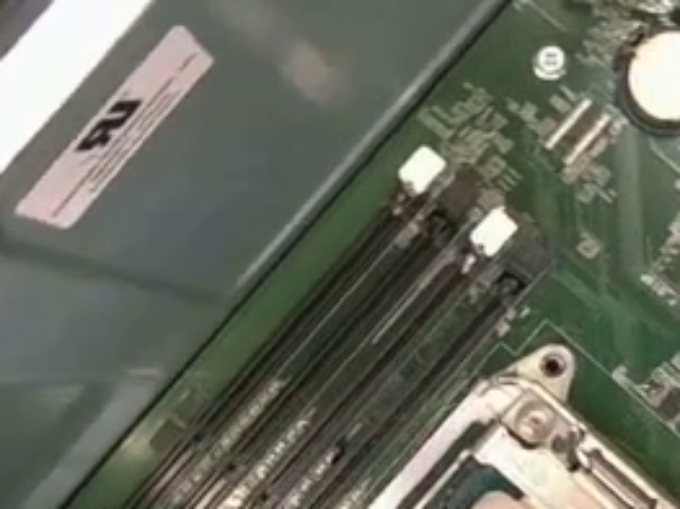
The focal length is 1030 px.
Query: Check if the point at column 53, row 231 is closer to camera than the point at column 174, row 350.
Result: yep
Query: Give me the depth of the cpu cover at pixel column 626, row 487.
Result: 218 mm
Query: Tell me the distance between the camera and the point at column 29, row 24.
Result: 93 mm
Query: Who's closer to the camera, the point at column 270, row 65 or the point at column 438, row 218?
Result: the point at column 270, row 65
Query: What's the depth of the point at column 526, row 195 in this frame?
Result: 235 mm
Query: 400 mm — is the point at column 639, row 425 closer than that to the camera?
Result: yep
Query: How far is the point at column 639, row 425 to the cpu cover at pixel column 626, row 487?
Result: 15 mm
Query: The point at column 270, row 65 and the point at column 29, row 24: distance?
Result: 68 mm
